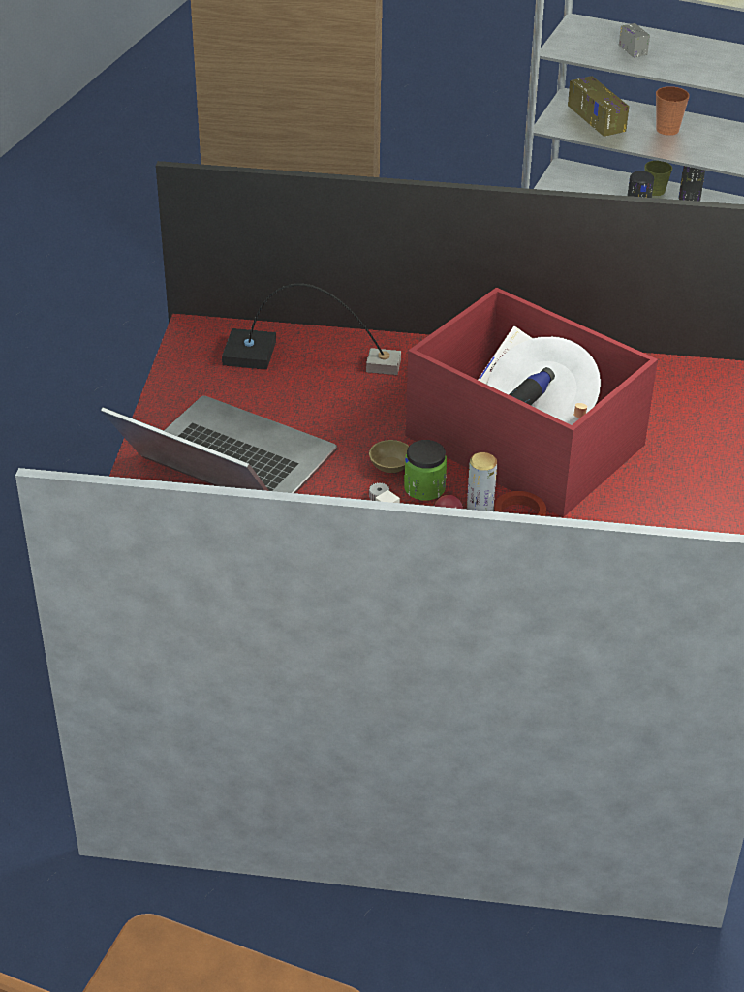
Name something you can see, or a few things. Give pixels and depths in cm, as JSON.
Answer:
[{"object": "bowl", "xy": [388, 455], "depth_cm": 341.1}, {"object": "can", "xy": [481, 481], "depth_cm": 320.3}]

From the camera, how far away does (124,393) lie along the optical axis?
183.12 inches

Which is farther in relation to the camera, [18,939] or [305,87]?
[305,87]

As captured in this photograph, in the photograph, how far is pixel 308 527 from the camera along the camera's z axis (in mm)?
2767

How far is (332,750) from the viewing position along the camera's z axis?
3127 mm

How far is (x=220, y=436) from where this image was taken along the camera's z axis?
3441mm

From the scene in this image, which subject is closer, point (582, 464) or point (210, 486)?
point (210, 486)

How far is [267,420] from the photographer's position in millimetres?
3484

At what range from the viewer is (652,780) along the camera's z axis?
3066 mm

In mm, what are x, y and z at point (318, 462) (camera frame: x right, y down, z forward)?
(-110, -68, 3381)

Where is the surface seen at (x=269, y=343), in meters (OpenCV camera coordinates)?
(-0.226, -0.338, 3.669)

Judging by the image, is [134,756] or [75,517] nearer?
[75,517]

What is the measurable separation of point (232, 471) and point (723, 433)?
3.474 ft

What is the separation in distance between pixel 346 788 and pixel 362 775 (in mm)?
53

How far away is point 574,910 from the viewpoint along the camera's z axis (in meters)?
3.35

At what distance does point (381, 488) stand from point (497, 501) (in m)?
0.23

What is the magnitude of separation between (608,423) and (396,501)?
44.4 centimetres

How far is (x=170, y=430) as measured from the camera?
11.338ft
